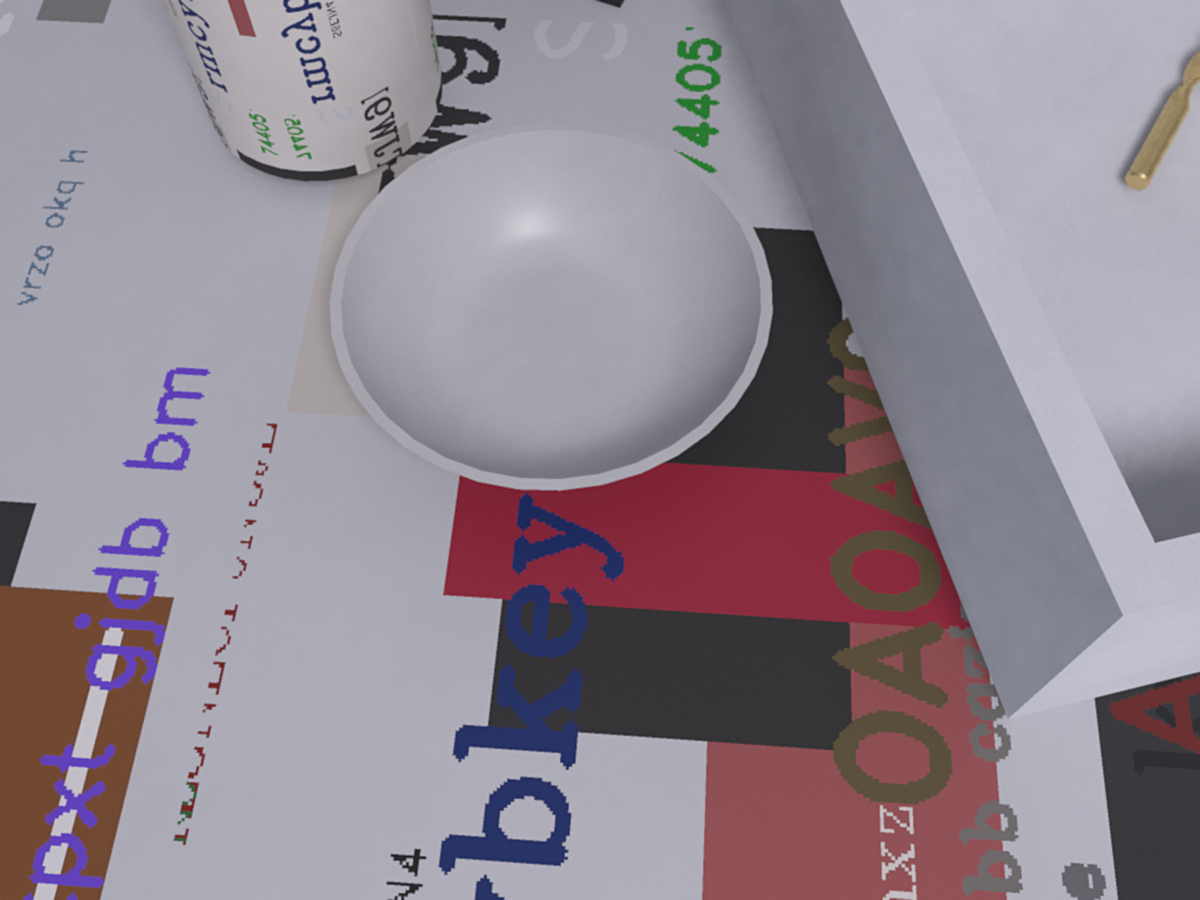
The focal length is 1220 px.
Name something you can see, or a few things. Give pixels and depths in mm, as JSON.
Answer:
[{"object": "bowl", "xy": [551, 306], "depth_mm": 351}]

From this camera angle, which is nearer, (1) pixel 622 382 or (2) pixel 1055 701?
(2) pixel 1055 701

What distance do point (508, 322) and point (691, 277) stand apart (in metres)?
0.054

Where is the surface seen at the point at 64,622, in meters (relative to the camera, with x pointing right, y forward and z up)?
(-0.137, 0.312, -0.044)

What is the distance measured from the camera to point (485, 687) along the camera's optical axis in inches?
11.96

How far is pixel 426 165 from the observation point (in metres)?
0.341

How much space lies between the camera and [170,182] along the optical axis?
37.7 centimetres

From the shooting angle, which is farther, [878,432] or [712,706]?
[878,432]

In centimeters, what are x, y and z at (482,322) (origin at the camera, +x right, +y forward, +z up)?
(-3.4, 34.8, 3.6)

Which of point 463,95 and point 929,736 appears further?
point 463,95

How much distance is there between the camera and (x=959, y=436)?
292mm

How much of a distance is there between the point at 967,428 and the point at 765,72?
15.1 cm

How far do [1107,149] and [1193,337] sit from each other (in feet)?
0.228

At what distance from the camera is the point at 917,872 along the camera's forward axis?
0.283 m

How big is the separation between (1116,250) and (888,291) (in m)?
0.090

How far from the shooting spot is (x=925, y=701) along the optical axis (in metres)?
0.302

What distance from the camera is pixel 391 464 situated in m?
0.332

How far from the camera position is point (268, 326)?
13.89 inches
